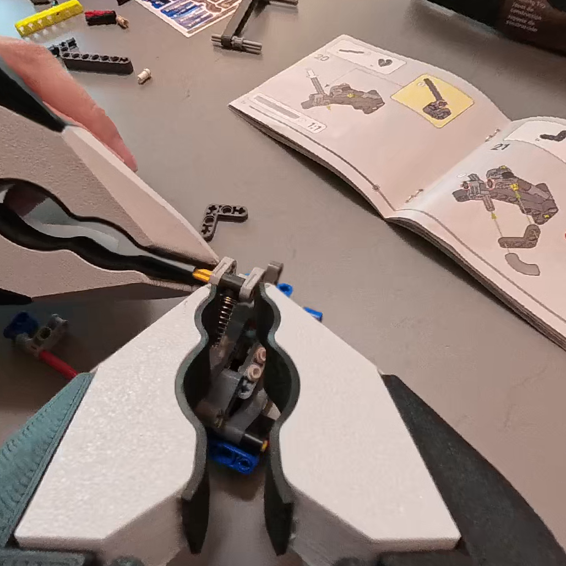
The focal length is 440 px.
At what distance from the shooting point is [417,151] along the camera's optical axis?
0.262 m

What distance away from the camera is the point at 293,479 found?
69 mm

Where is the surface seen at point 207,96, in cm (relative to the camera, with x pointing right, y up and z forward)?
(-5.3, 12.3, 30.7)

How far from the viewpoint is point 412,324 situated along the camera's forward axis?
211mm

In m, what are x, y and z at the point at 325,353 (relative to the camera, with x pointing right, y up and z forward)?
(0.009, -0.017, 0.101)

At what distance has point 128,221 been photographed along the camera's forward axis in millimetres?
143

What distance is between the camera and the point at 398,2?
357 millimetres

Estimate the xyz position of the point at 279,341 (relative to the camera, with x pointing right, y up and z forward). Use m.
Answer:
(-0.001, -0.014, 0.104)

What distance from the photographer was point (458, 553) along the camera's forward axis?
62 millimetres

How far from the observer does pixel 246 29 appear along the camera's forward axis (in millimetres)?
348

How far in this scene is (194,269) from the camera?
0.515ft

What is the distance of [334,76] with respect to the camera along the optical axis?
305mm
